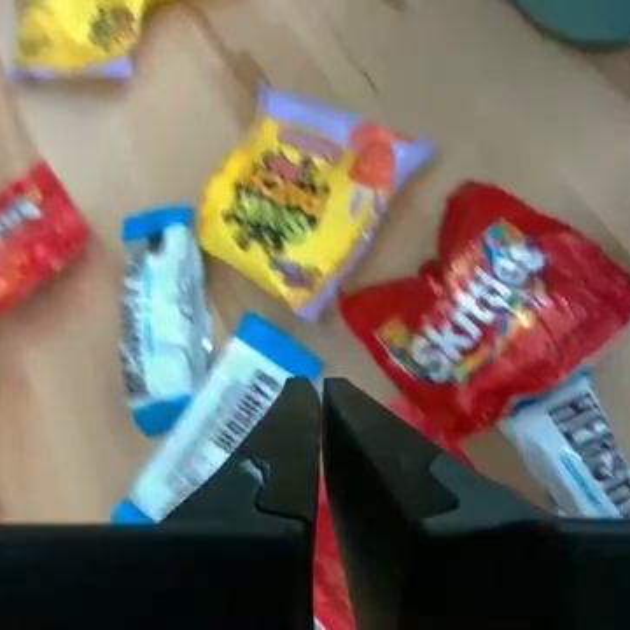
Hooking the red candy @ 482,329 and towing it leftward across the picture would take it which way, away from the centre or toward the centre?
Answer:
toward the centre
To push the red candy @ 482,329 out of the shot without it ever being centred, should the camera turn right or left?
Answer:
left
